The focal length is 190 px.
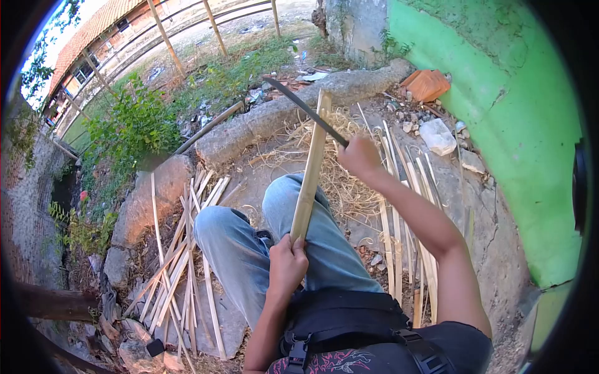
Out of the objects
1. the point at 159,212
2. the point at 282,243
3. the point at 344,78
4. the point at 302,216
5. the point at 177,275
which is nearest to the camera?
the point at 282,243

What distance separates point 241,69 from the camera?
51.72 inches

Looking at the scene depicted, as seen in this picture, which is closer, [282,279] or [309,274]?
[282,279]

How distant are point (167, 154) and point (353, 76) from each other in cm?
149.7

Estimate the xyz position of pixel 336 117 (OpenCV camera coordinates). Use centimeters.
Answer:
(24.0, -38.7, 100.0)

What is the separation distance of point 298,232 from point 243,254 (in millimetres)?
131

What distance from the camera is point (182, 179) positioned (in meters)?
0.98

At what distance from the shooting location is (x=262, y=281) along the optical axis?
386mm

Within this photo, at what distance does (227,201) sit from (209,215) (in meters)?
0.59

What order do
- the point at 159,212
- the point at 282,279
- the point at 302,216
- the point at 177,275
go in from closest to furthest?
the point at 282,279 < the point at 302,216 < the point at 177,275 < the point at 159,212

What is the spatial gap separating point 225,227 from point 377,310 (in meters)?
0.35

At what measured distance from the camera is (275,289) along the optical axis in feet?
1.00

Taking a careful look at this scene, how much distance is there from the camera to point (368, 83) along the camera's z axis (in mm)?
1150

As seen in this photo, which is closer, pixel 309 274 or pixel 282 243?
pixel 282 243

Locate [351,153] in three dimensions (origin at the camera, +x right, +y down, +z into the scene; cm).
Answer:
(12.2, -7.1, 38.7)

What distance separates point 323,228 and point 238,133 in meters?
0.86

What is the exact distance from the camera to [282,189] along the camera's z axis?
1.300 ft

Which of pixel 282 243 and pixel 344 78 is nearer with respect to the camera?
pixel 282 243

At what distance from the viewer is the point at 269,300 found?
1.004 feet

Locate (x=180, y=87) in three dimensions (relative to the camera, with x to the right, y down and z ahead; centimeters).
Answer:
(-169.0, -150.5, 224.9)

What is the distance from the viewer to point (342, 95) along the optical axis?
1.13 m

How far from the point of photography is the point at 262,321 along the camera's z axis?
0.29 meters

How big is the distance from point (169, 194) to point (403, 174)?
1316mm
